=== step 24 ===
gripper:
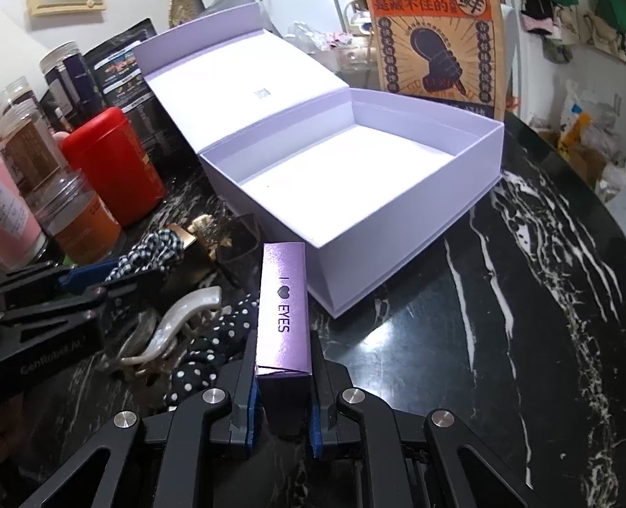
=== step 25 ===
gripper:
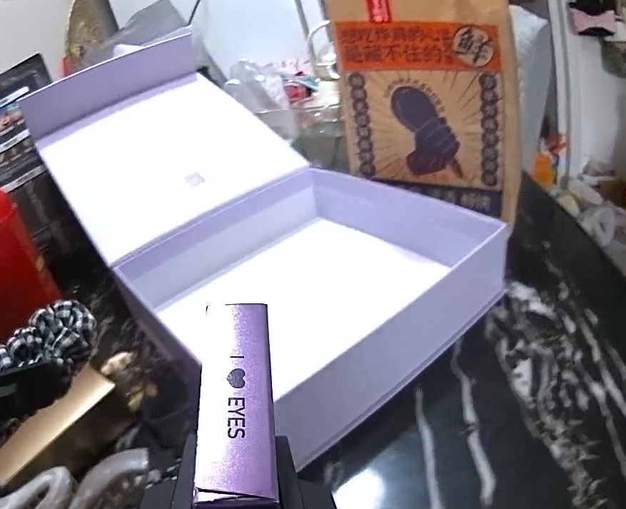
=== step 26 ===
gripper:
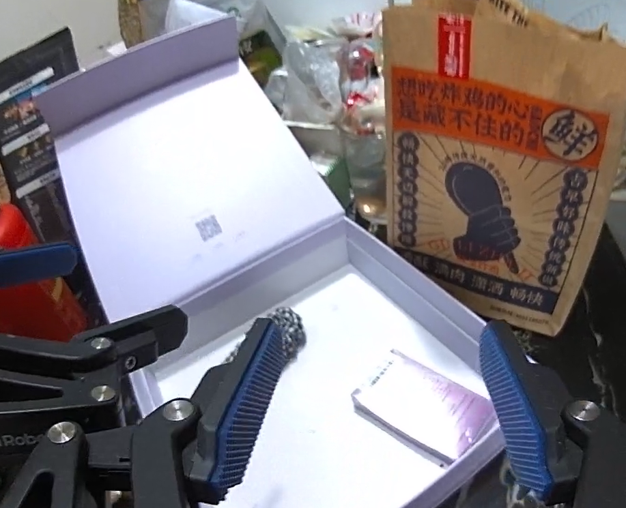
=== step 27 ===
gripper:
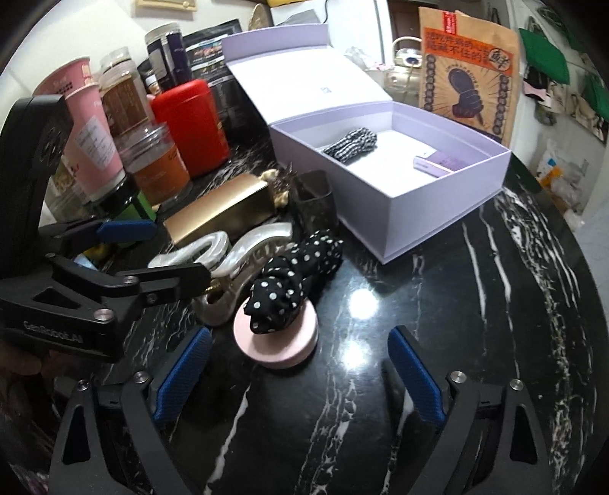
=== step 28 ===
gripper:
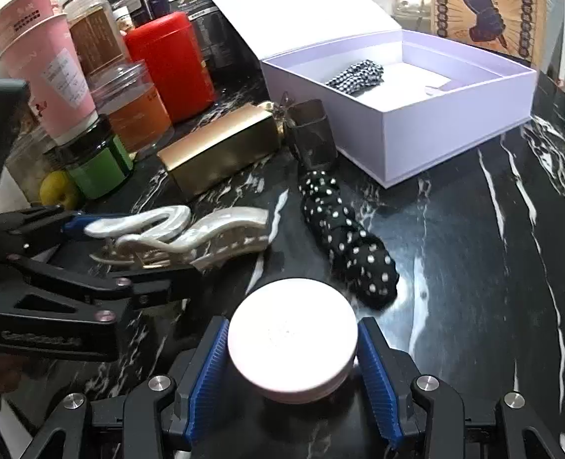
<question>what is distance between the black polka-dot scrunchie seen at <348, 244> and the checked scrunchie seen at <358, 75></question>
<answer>25.0 cm</answer>
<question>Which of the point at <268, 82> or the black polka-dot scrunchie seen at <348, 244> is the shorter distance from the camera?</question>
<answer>the black polka-dot scrunchie seen at <348, 244></answer>
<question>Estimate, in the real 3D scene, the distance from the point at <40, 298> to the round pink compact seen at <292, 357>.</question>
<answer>10.0 cm</answer>
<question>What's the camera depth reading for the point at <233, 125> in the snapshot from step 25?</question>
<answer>46.5 cm</answer>
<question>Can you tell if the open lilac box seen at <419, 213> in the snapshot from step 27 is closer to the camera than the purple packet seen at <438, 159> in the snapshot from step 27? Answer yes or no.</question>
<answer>yes</answer>
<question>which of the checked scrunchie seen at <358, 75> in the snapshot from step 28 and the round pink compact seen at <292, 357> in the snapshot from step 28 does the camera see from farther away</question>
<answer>the checked scrunchie</answer>
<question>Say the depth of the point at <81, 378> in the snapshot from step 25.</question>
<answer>25.6 cm</answer>
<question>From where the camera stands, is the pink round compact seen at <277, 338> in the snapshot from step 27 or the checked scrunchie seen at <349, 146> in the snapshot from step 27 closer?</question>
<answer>the pink round compact</answer>
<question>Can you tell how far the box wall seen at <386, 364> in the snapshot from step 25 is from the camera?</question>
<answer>23.9 cm</answer>
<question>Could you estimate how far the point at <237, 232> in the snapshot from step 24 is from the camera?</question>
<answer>19.9 cm</answer>
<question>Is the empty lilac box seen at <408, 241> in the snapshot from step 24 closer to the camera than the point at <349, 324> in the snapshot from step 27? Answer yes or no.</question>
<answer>no</answer>
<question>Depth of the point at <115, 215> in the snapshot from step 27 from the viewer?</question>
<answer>21.1 cm</answer>
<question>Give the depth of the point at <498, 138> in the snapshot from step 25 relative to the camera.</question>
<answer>33.6 cm</answer>
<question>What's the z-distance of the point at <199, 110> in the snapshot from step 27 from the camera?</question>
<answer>26.8 cm</answer>
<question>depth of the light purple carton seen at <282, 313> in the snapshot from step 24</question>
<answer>8.3 cm</answer>
